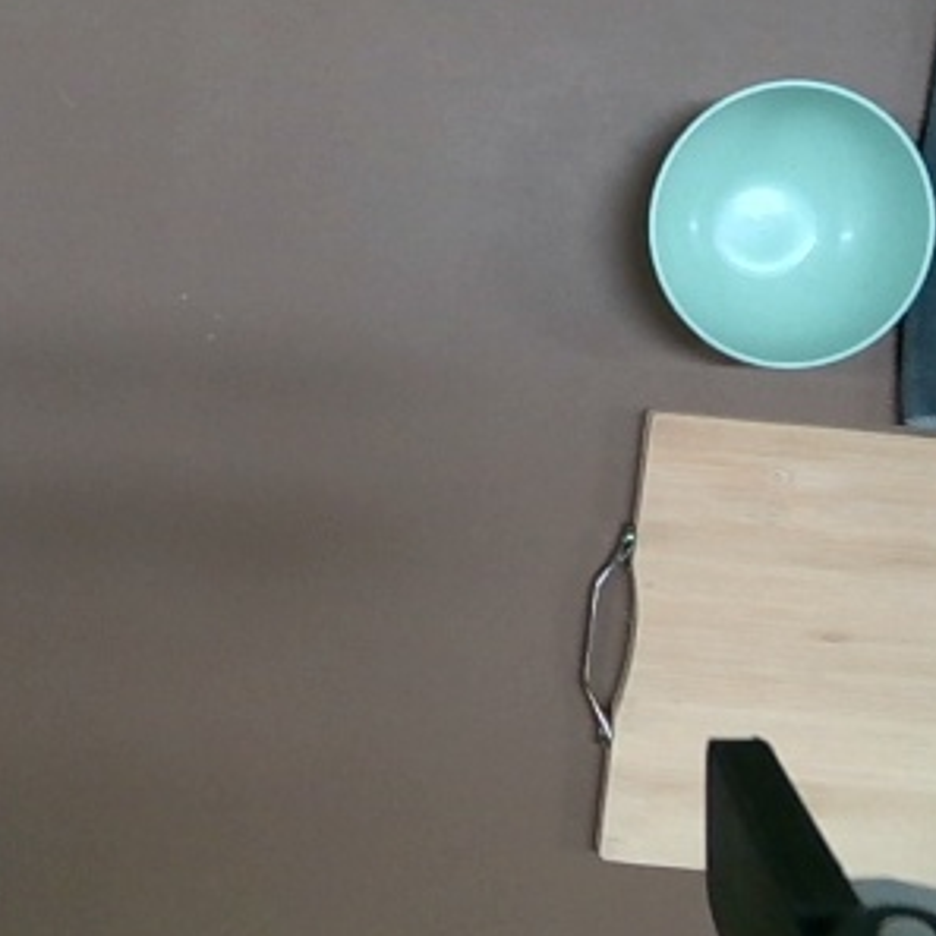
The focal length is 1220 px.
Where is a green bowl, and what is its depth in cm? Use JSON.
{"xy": [789, 219], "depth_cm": 60.5}
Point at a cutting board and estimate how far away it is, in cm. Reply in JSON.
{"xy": [833, 609], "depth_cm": 62.1}
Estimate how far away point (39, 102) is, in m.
0.61
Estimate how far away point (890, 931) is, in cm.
10.5
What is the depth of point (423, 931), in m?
0.65
